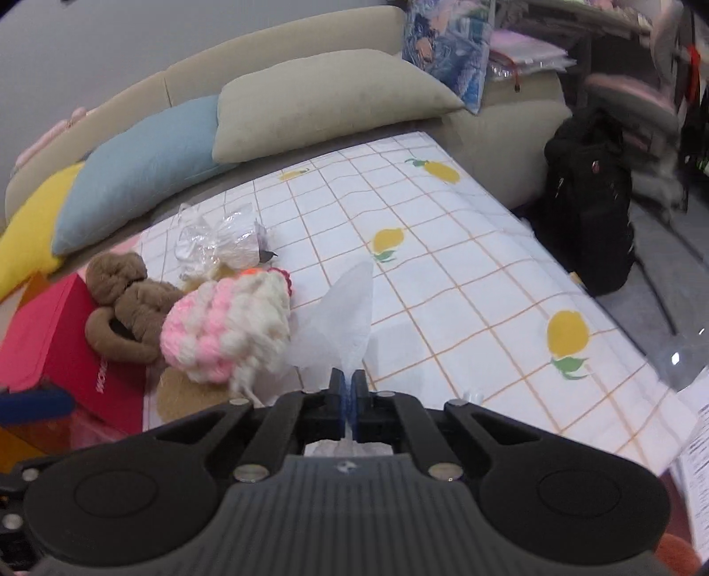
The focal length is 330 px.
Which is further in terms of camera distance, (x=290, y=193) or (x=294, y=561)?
(x=290, y=193)

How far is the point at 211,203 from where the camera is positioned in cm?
47.0

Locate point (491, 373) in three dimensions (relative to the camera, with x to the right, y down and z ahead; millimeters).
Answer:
(100, 52, 217)

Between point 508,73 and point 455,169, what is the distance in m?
0.388

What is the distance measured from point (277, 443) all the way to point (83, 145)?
56.98 inches

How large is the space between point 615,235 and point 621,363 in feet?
1.987

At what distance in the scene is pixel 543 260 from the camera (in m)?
0.295

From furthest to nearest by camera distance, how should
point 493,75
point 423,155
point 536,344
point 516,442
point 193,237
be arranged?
point 493,75
point 423,155
point 193,237
point 536,344
point 516,442

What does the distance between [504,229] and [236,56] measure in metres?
1.135

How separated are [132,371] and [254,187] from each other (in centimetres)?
33.4

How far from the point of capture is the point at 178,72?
0.878 metres

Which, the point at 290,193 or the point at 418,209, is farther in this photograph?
the point at 290,193

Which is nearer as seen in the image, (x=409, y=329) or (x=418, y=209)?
(x=409, y=329)

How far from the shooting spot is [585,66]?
3.561 feet

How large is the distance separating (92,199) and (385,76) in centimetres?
59.6

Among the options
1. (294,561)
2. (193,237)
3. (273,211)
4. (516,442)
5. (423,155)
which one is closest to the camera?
(294,561)

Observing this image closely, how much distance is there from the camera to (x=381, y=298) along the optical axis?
283 millimetres

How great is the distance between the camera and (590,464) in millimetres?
49

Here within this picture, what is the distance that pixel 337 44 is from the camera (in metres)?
0.951

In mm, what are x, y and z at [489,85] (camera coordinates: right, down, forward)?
(306, -469, 572)

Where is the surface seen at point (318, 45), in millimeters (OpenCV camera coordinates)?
(-112, -920, 941)

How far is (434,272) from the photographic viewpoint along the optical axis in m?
0.290

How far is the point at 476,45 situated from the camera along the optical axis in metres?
0.507
